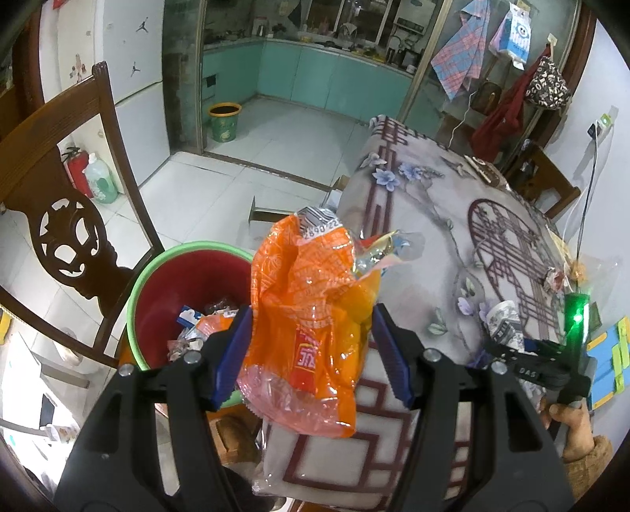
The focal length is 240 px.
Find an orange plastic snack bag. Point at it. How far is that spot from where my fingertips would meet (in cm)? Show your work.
Where the fingertips would meet: at (313, 310), depth ≈ 13.1 cm
Orange plastic snack bag: at (311, 311), depth ≈ 9.4 cm
Forward = object depth - fingertip depth = 9.4 - 13.1 = -3.7 cm
Right of the fingertips ≈ -0.1 cm
Down from the fingertips ≈ -0.9 cm
Distance = sqrt(forward^2 + right^2 + down^2) = sqrt((-3.7)^2 + (-0.1)^2 + (-0.9)^2) = 3.8 cm
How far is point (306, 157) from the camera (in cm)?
176.0
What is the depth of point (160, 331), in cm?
34.5
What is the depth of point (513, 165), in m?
0.919
